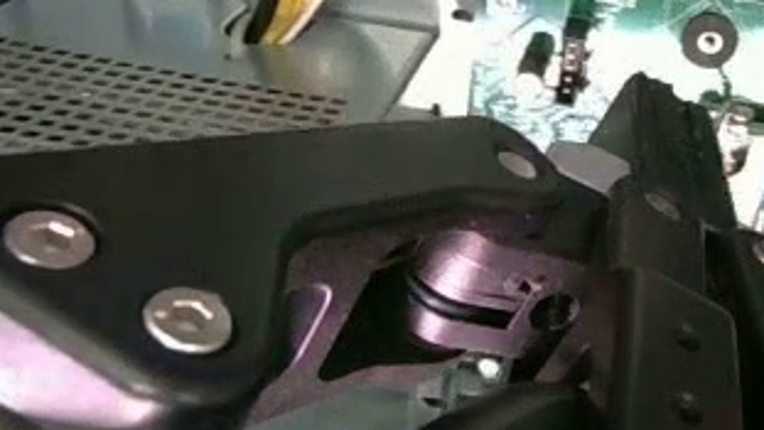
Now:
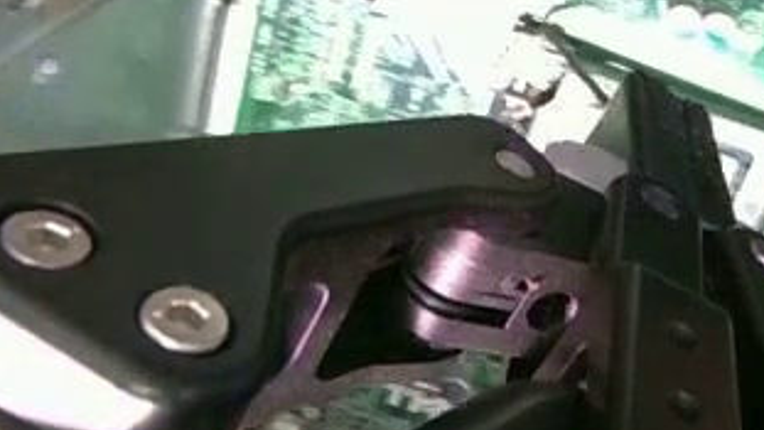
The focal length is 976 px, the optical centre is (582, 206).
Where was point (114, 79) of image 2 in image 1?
hidden
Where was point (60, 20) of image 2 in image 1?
hidden
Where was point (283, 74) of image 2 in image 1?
hidden
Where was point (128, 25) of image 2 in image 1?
hidden
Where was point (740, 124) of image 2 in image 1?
out of view
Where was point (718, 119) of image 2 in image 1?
out of view
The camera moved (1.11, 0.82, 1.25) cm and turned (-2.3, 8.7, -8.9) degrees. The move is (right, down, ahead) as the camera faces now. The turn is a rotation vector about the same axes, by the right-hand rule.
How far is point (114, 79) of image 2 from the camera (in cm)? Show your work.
In image 1: hidden, so can't triangulate
Depth by eye: about 16.3 cm
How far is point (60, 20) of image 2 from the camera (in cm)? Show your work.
In image 1: hidden, so can't triangulate
Depth by eye: about 13.7 cm
